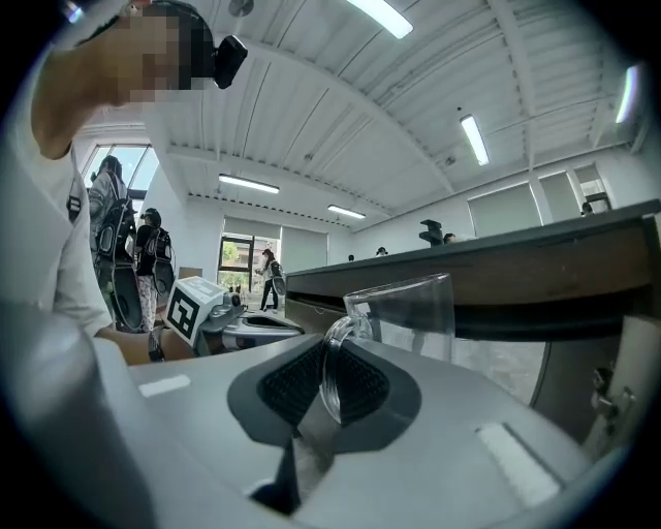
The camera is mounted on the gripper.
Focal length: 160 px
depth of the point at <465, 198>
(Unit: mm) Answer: 2958 mm
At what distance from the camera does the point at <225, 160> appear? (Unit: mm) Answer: 2182 mm
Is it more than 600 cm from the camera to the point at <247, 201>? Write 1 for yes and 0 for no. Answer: 0
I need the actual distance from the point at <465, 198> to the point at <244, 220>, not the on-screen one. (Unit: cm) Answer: 602.3 cm
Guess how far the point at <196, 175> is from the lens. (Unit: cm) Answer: 253.6 cm
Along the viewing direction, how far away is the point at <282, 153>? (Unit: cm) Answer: 235.7 cm
